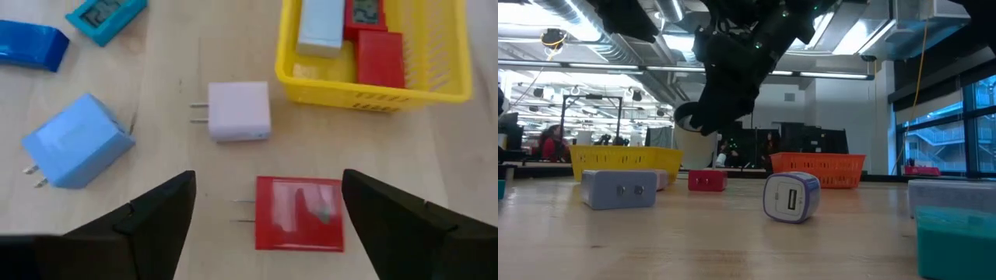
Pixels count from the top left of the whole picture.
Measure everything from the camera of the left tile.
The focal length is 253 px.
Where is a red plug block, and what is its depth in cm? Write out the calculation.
Position in the image: (299, 213)
Endpoints: (255, 212), (341, 215)
Span in pixels = √((341 - 255)² + (215 - 212)²) = 86 px
Physical span ≈ 5.3 cm
Depth = focal length · physical span / span in pixels = 253 · 5.3 / 86 = 15.6 cm
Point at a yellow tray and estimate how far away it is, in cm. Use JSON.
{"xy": [373, 99], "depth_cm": 16.7}
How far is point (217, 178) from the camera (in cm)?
19.0
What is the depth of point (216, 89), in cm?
17.9
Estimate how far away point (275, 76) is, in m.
0.212
